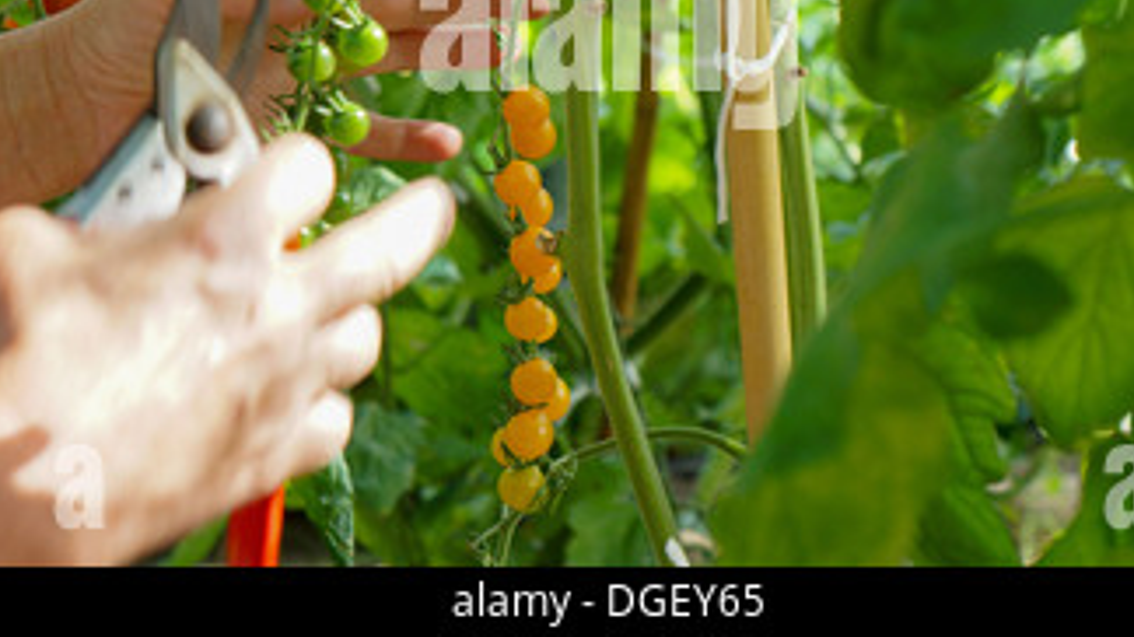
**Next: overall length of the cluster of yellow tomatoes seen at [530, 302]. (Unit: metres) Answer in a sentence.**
I'd guess 0.14 m.

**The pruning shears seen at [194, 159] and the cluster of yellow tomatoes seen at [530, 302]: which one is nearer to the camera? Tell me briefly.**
Going with the pruning shears.

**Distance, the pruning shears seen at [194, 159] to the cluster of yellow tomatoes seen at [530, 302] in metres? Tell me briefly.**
roughly 0.18 m

